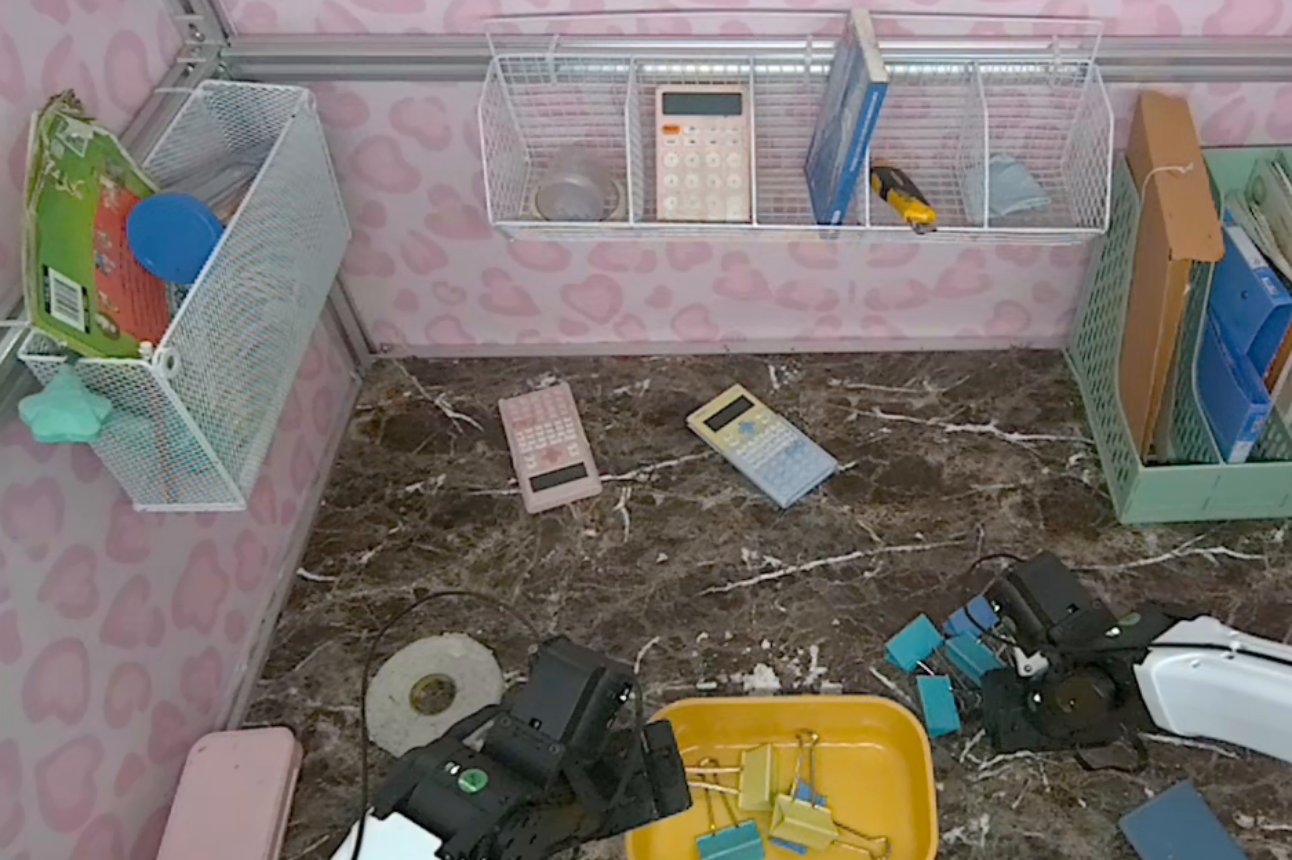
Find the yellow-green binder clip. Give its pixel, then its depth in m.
(754, 779), 0.884 m
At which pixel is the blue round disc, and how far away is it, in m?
(170, 233), 0.773 m
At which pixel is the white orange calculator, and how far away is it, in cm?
(702, 132), 95.5 cm
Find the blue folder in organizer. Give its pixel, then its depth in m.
(1245, 312), 0.989 m
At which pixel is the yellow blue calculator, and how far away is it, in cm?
(737, 421), 114.7 cm
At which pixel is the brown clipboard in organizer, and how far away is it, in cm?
(1172, 219), 85.6 cm
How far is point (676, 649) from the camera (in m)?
0.987
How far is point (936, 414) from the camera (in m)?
1.172
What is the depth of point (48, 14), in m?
0.780
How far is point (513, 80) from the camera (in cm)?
95.4
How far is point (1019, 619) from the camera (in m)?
0.761
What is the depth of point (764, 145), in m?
1.029
